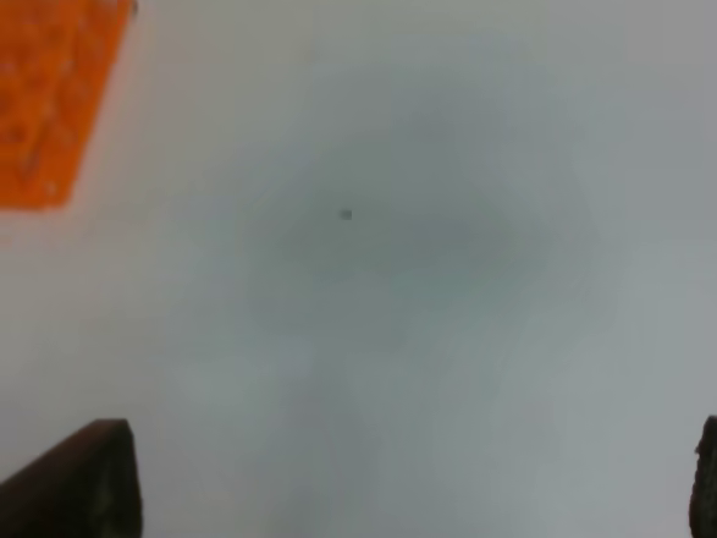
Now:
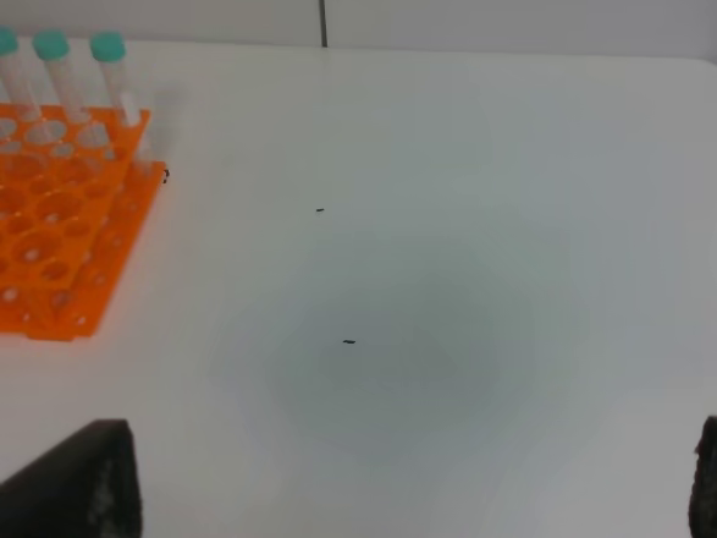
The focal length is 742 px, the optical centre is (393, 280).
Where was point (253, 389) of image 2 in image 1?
[246, 264]
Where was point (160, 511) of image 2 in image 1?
[153, 397]
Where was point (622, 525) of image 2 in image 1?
[641, 409]
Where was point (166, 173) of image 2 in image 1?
[135, 3]
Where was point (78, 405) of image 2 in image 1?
[57, 281]
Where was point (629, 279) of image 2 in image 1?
[664, 134]
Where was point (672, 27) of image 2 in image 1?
out of view
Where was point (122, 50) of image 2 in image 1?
out of view
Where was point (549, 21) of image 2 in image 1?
out of view
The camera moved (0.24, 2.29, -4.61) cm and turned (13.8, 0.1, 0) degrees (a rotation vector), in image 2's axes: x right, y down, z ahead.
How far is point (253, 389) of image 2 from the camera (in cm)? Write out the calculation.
Match in image 1: (246, 264)
Lens distortion: small
With the camera's turn undone = (246, 264) rotated by (-13.8, -0.1, 0) degrees = (241, 445)
Disparity in y = 445 - 389 = 56 px
Pixels from centre = 445 - 280 = 165 px
Depth = (focal length * move down - pixels from centre * move ahead) / disparity = (742 * 2.29 - 165 * (-4.61)) / 56 = (1699.18 - (-760.65)) / 56 = 2459.83 / 56 = 43.9 cm
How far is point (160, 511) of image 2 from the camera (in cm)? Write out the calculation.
Match in image 1: (153, 397)
Lens distortion: small
With the camera's turn undone = (153, 397) rotated by (-13.8, -0.1, 0) degrees = (134, 591)
Disparity in y = 591 - 511 = 80 px
Pixels from centre = 591 - 280 = 311 px
Depth = (focal length * move down - pixels from centre * move ahead) / disparity = (742 * 2.29 - 311 * (-4.61)) / 80 = (1699.18 - (-1433.71)) / 80 = 3132.89 / 80 = 39.2 cm
